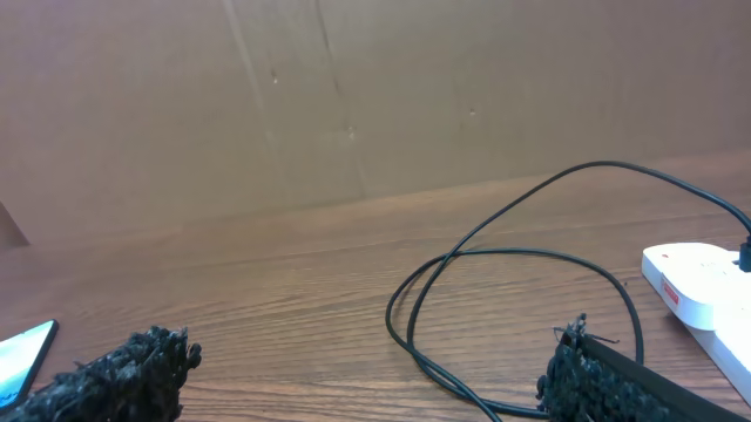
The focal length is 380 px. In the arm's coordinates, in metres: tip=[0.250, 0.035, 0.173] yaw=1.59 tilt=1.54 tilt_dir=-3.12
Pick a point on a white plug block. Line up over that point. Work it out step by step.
White plug block: at (699, 281)
Where the gripper would land: below the image
Gap right in the image ≈ 0.203 m
Gap up in the image ≈ 0.145 m
Image right, in the arm's axes = (cos(yaw), sin(yaw)) = (cos(1.59), sin(1.59)) = (-0.019, 1.000)
Image up, in the arm's axes = (-sin(yaw), cos(yaw)) = (-1.000, -0.019)
Move = gap right × image right + gap up × image up = 0.203 × (-0.019, 1.000) + 0.145 × (-1.000, -0.019) = (-0.149, 0.200) m
Goal = tip + move = (0.250, 0.035) + (-0.149, 0.200) = (0.101, 0.235) m
Distance to move = √((-0.149)² + 0.200²) = 0.249 m
Lined up before the move (within 0.02 m)? 0.249 ≥ 0.02, so no
